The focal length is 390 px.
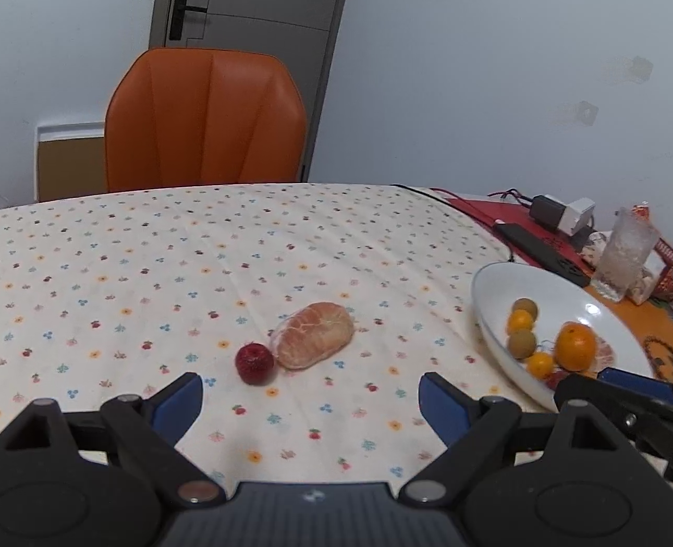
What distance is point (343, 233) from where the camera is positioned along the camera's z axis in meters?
0.42

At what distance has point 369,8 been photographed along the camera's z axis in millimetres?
1411

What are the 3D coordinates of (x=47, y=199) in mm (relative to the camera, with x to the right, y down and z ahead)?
(-1239, -335, 1314)

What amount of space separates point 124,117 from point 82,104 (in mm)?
949

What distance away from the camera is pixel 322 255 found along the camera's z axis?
366mm

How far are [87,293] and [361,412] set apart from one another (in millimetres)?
221

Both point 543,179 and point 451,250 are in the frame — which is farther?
point 543,179

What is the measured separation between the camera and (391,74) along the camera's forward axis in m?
1.37

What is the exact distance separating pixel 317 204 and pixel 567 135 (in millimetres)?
751

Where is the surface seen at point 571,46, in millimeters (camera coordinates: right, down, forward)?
(614, -586, 736)

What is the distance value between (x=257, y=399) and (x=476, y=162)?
3.558 feet

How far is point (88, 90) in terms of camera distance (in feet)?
4.19

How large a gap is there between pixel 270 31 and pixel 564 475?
1892mm

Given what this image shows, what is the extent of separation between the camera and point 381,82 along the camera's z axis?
4.701 feet

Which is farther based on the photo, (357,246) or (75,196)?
(75,196)

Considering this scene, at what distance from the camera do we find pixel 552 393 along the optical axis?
0.22 m

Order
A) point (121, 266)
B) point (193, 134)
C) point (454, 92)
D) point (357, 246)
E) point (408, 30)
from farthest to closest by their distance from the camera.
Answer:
point (408, 30)
point (454, 92)
point (193, 134)
point (357, 246)
point (121, 266)

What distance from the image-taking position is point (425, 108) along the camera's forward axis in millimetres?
1247

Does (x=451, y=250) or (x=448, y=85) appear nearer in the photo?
(x=451, y=250)

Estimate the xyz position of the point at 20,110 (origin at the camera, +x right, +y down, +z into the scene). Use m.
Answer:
(-1.334, -0.722, 1.135)

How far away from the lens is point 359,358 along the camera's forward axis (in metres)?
0.27

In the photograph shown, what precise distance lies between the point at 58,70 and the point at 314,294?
5.447 feet

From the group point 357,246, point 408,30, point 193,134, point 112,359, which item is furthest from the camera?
point 408,30
